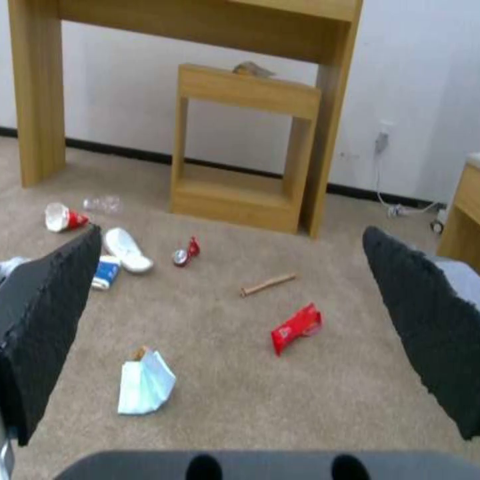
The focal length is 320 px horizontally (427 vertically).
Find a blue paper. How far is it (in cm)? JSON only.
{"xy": [144, 383], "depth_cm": 67.9}
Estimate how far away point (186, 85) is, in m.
1.330
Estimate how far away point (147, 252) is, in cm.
117.1
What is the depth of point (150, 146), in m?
2.033
